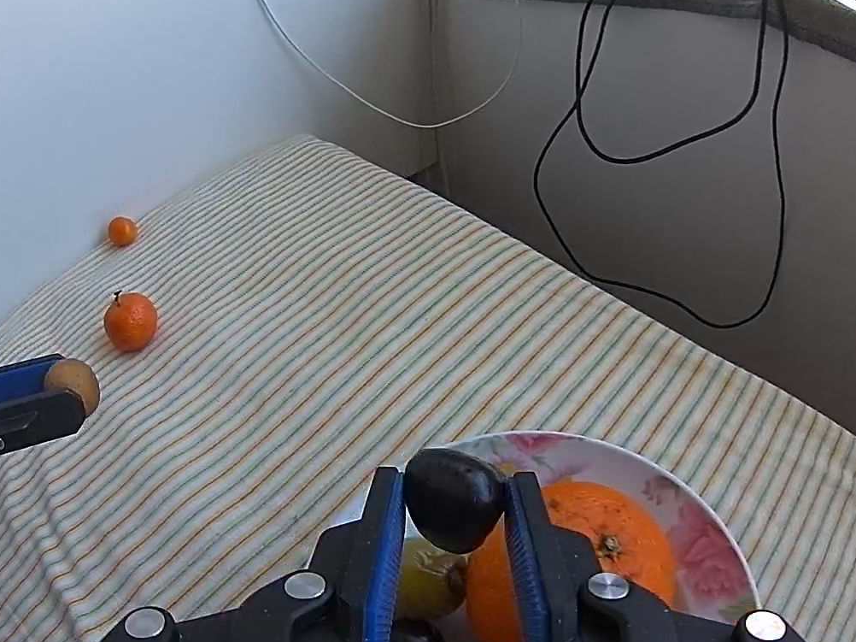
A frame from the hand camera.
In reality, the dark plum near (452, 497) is 24 mm wide.
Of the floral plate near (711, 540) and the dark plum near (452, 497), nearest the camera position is the dark plum.
